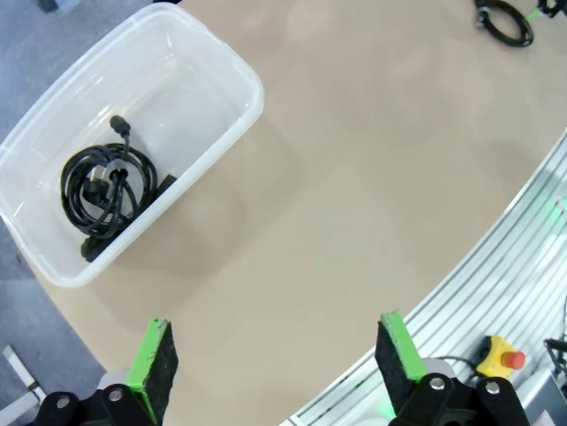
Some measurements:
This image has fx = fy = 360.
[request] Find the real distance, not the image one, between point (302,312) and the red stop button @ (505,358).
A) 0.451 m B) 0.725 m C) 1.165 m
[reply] A)
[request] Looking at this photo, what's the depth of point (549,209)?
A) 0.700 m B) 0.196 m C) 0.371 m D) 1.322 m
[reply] A)
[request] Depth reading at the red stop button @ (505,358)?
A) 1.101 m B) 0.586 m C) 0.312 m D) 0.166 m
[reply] B)
